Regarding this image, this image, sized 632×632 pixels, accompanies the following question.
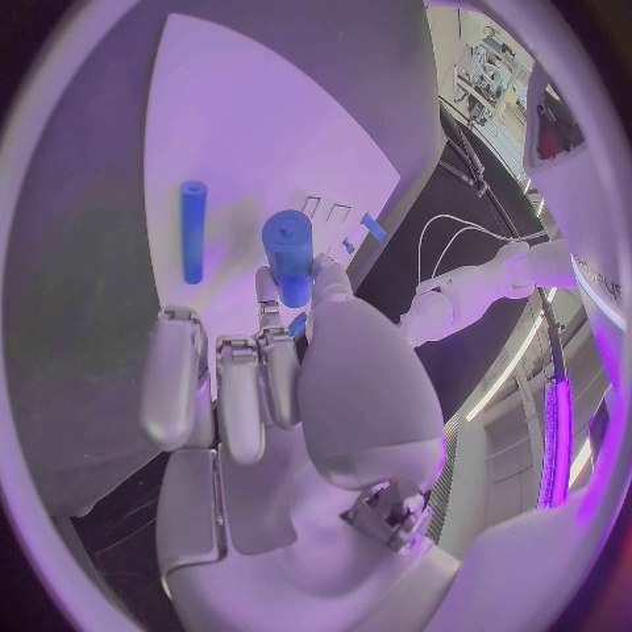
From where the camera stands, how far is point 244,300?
7.18 inches

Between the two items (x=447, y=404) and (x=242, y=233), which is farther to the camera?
(x=447, y=404)

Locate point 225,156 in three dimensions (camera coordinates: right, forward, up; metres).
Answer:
(-0.047, 0.078, 0.071)

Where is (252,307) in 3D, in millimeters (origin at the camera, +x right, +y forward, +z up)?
(-68, 201, 7)

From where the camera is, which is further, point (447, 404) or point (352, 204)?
point (447, 404)

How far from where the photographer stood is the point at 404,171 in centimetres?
28.9

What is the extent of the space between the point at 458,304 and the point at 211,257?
0.45 m

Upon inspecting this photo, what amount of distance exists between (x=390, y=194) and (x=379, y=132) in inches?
7.14

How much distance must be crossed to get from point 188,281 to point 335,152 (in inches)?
5.76

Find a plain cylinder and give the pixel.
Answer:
[290, 254]

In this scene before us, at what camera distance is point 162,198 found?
0.212 ft

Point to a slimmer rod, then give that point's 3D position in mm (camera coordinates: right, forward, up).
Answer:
[192,231], at (-61, 76, 35)

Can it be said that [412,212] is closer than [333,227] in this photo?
No

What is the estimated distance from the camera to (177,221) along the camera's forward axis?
0.08 m

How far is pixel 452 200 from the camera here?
53.3 cm

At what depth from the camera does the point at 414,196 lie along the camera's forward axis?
52.3 cm

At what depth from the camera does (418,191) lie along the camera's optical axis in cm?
52.1

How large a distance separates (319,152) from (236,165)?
7.3cm

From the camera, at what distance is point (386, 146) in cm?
18.4
